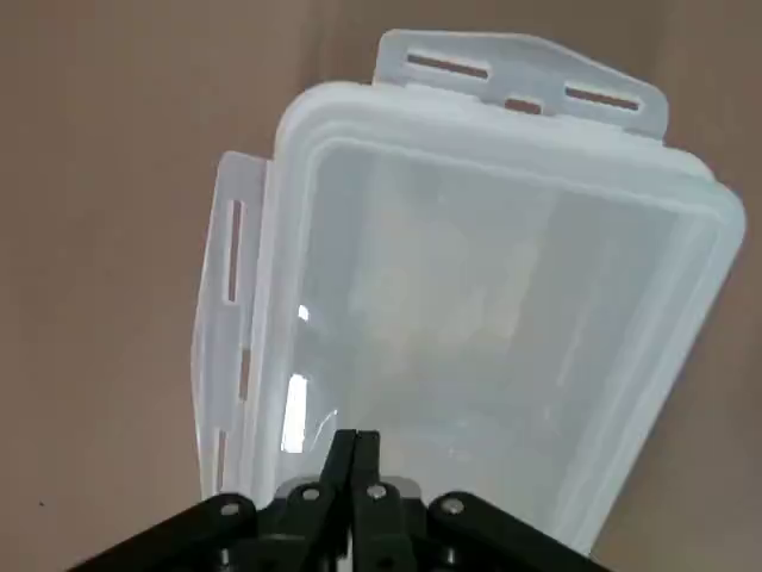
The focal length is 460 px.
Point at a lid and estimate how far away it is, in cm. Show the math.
Pixel: (491, 279)
Endpoints: (209, 242), (703, 316)
Size in the image = √((703 - 209)² + (316 - 242)²) = 500 px
Real size ≈ 26.2 cm
Distance from the camera = focal length · real size / size in the image = 460 · 26.2 / 500 = 24.1 cm
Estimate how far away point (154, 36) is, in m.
0.231
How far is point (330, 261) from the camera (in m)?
0.235
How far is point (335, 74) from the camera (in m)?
0.239
